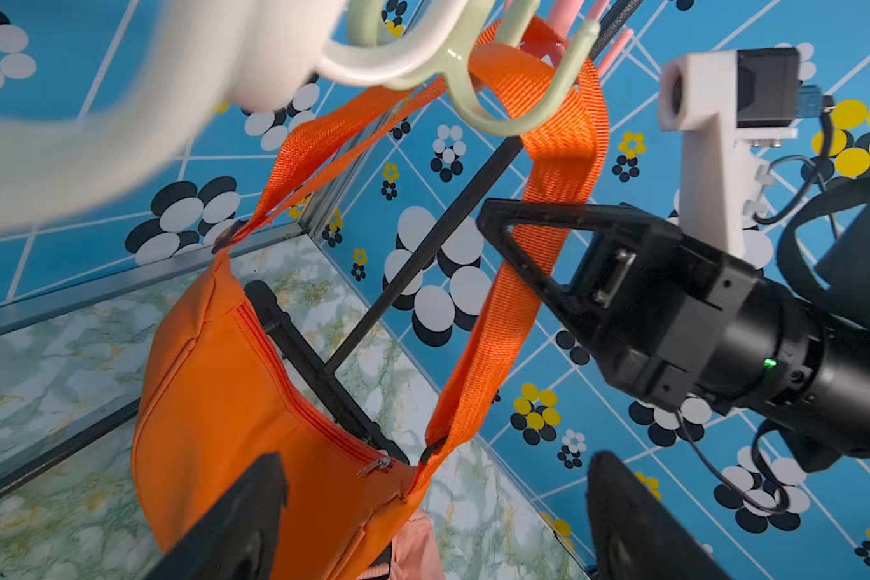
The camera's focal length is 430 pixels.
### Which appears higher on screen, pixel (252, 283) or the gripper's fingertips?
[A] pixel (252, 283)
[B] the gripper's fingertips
A

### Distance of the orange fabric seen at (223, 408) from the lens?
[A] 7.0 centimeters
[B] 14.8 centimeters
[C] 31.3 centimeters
C

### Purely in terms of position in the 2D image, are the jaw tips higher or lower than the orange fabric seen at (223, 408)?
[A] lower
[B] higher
A

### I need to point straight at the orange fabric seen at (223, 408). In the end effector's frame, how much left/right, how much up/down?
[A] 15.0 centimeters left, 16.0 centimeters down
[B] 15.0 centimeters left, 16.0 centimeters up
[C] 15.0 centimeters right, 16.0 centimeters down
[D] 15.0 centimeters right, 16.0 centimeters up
A

